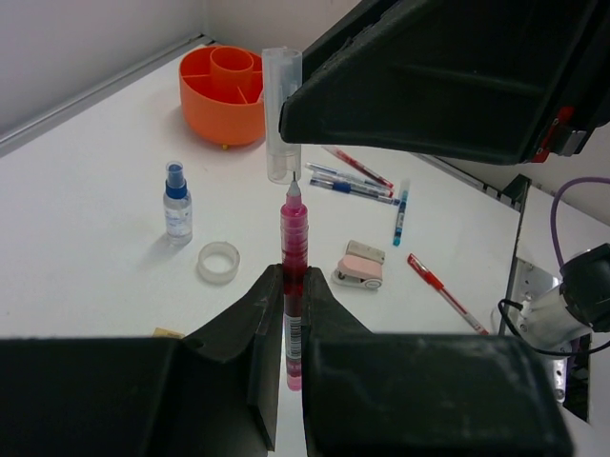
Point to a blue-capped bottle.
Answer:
(175, 200)

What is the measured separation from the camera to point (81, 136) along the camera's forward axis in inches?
21.26

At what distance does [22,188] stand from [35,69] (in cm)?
20.1

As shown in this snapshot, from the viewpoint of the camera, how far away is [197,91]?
1.801ft

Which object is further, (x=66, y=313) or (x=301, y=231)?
(x=66, y=313)

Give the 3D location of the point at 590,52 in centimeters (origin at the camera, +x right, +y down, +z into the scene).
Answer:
(8.0, -5.1, 10.4)

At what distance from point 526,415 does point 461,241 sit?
0.60 m

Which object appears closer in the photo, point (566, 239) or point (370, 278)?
point (370, 278)

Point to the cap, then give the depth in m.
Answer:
(274, 114), 0.108 m

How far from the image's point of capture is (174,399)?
0.04m

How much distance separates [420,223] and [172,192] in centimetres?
37.8

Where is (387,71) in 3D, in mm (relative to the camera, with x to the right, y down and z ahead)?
(22, -45, 103)

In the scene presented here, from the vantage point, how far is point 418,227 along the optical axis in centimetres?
58.6

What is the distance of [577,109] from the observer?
0.385ft

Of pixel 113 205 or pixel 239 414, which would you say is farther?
pixel 113 205

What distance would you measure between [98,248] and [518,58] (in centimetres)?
46.8

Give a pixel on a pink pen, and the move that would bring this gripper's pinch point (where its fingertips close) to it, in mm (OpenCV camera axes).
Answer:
(294, 238), offset (1, -14, -16)

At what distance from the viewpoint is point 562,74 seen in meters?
0.11

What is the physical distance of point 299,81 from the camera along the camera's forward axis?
105 millimetres

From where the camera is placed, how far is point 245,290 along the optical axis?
1.510ft
